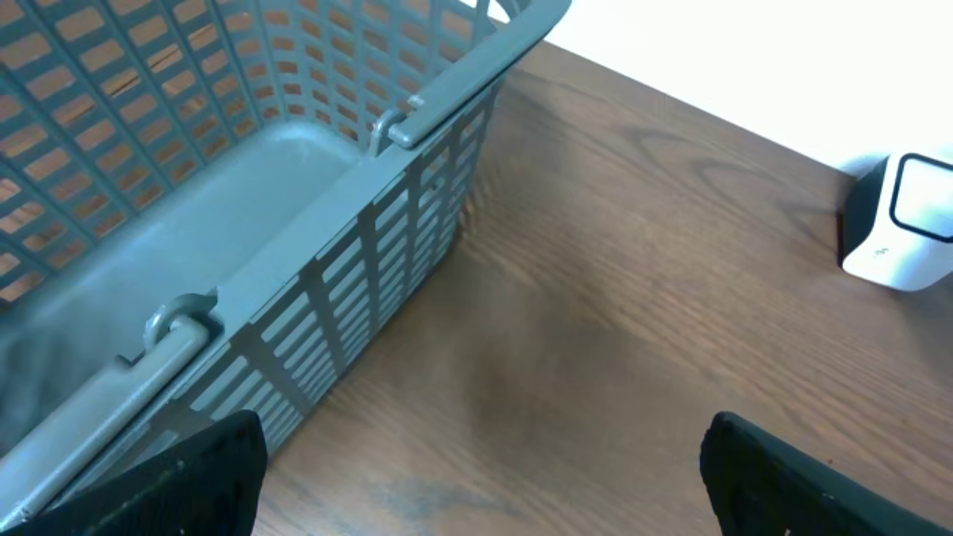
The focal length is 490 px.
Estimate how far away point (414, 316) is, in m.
0.445
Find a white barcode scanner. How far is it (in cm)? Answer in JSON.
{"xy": [898, 209], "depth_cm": 47.7}
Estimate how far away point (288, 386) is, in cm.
27.9
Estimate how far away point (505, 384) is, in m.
0.423
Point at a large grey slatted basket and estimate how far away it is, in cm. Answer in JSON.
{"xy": [243, 134], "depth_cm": 48.0}
